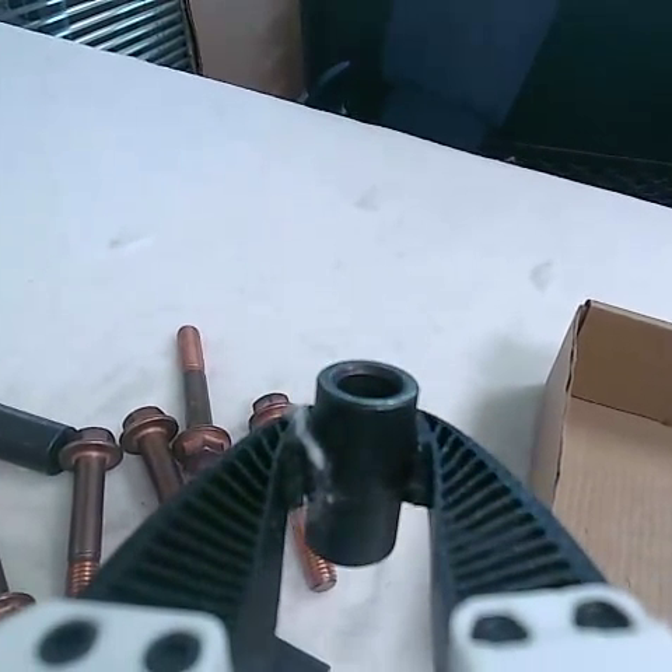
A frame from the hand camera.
how wide is the upright black sleeve, more than 3 centimetres? Answer yes or no.
Answer: No
In the real world, how long is the upright black sleeve?
Answer: Approx. 4.1 centimetres
